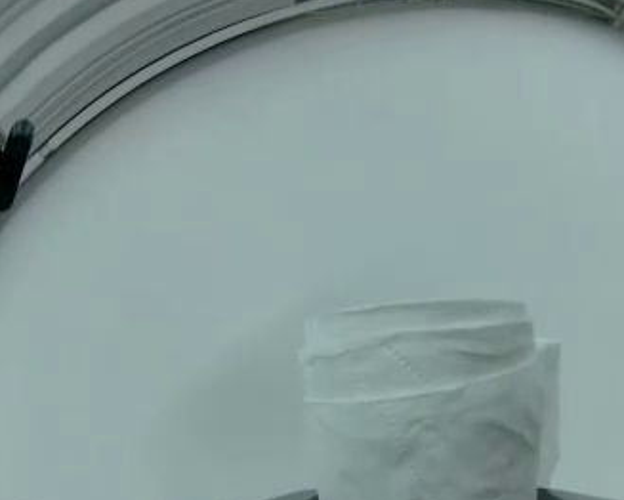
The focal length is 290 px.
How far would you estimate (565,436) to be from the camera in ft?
0.707

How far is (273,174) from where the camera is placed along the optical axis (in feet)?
2.055

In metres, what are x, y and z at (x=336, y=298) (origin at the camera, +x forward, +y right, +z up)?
(0.422, 0.034, -0.069)

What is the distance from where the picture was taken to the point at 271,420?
34.5 cm

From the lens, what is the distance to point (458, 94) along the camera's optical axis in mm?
721

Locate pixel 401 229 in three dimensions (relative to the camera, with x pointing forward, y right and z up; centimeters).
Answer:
(47.0, 14.2, 3.7)

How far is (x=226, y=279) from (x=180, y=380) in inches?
6.67

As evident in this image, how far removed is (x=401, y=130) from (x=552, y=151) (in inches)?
14.07

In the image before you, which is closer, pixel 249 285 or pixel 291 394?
pixel 291 394

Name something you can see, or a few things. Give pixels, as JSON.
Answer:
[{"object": "new roll", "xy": [430, 485]}]

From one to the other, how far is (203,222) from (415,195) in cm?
39.5

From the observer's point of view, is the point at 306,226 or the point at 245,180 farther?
the point at 245,180

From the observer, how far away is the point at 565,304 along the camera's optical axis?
324 millimetres

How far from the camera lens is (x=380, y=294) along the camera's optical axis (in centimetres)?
40.8

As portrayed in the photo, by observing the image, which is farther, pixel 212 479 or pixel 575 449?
pixel 212 479

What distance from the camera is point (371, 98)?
0.751 m

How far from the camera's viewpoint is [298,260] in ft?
1.575

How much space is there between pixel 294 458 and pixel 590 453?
0.408 m
